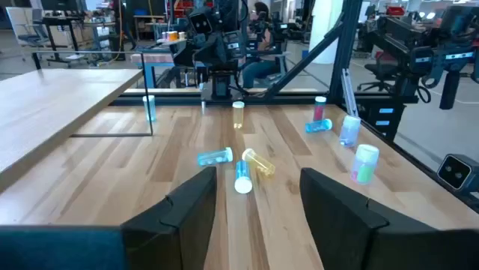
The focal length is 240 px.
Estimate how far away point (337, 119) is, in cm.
65.7
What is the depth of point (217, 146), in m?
0.508
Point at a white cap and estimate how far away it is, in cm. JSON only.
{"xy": [367, 152], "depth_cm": 37.9}
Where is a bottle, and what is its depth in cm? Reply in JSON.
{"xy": [352, 123], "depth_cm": 49.6}
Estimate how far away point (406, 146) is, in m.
2.357
